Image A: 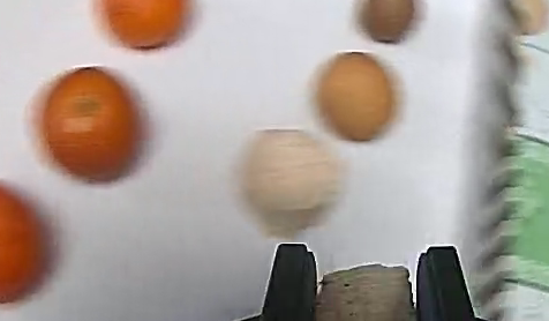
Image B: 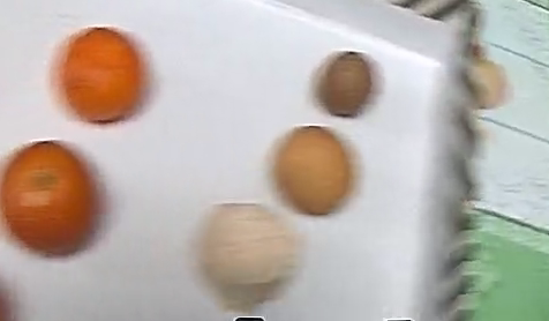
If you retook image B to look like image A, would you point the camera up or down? Down.
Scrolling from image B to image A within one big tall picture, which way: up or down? Down.
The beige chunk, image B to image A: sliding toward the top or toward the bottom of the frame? Toward the top.
